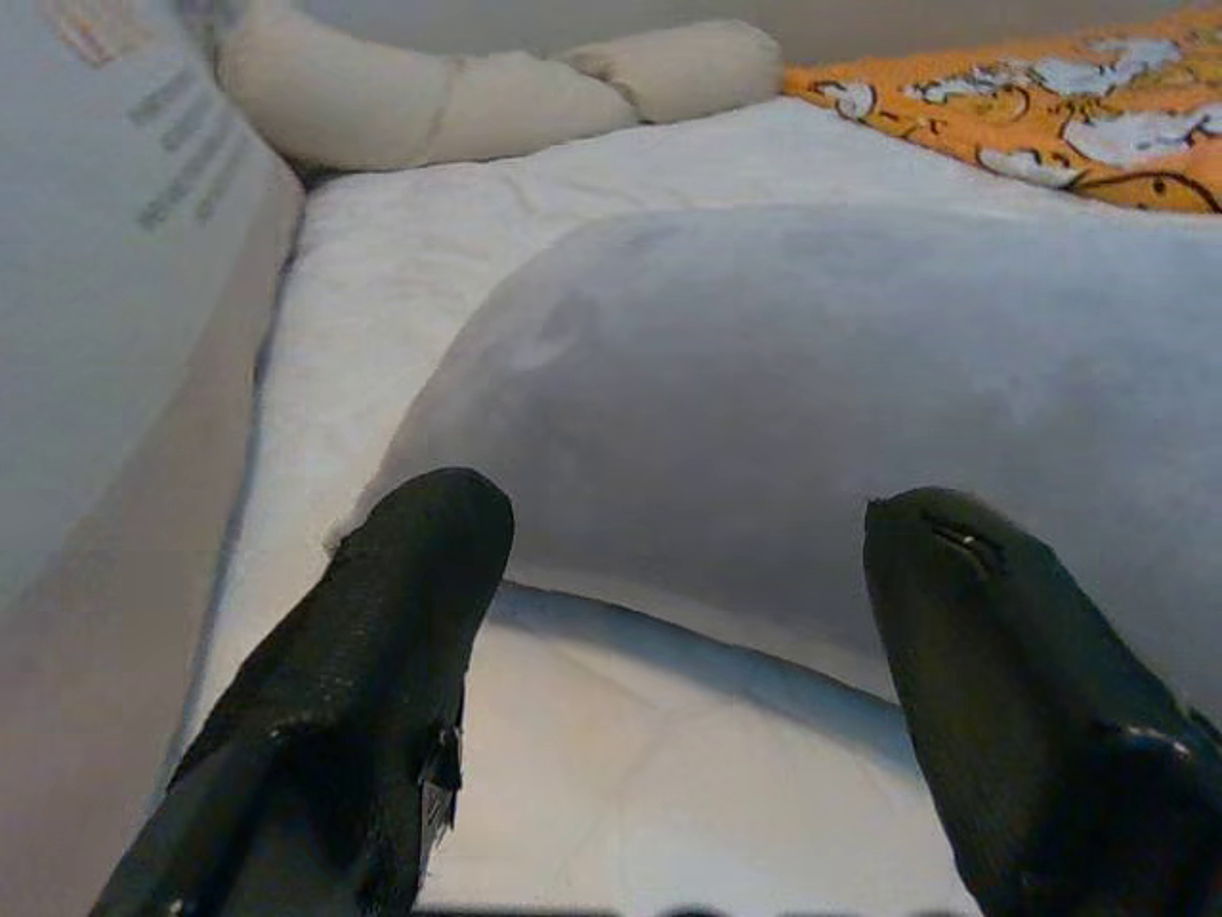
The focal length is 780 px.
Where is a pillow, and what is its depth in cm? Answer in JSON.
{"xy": [690, 392], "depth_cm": 26.6}
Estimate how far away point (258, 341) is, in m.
0.541
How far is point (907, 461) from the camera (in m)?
0.233
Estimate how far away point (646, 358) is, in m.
0.278
